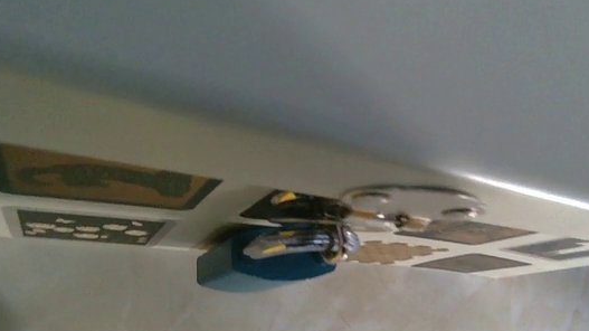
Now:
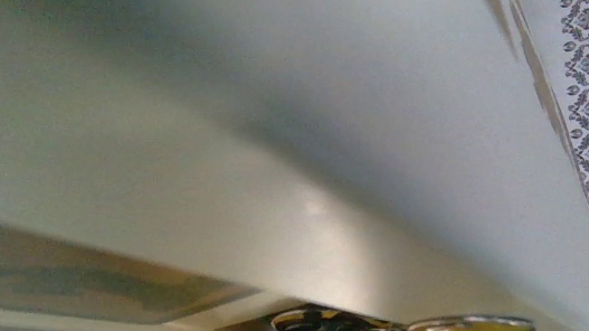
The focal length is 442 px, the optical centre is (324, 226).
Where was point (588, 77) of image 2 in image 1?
out of view
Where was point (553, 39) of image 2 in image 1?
out of view
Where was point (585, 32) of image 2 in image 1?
out of view
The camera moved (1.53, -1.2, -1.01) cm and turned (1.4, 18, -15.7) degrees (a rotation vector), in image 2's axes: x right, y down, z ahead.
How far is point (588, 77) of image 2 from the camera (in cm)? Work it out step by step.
Same point in image 1: out of view, so can't triangulate
Depth by eye ≈ 58.5 cm
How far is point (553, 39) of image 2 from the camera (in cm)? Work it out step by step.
Same point in image 1: out of view, so can't triangulate
Depth by eye ≈ 60.6 cm
